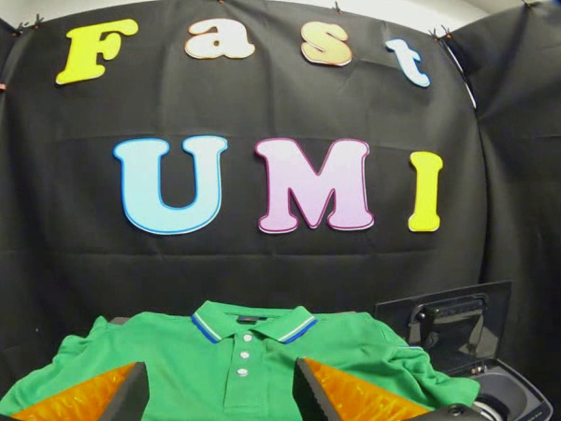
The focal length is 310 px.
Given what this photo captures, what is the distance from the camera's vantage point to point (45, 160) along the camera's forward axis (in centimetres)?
75.4

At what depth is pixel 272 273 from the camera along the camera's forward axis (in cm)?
88.8

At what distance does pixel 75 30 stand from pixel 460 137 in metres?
1.574

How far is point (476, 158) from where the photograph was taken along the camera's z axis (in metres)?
1.078

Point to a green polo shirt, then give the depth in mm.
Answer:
(216,366), 241 mm

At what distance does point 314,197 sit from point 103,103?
0.753m

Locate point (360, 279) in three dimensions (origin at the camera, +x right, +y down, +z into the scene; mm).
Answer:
(263, 244, 941)

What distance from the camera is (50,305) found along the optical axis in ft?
2.406

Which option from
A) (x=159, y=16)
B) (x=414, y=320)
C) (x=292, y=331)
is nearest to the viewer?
(x=292, y=331)

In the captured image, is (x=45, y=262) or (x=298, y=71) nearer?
(x=45, y=262)

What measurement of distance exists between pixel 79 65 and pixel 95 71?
7.9 centimetres

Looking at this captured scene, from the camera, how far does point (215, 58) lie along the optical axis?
2.954ft

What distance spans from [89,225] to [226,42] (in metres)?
0.842

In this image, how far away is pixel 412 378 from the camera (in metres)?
0.196

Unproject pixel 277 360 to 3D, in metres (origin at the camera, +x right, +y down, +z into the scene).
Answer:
(0.003, 0.160, 0.257)

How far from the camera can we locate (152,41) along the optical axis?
85.2cm

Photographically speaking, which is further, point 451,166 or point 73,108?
point 451,166

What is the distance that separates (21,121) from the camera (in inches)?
28.81
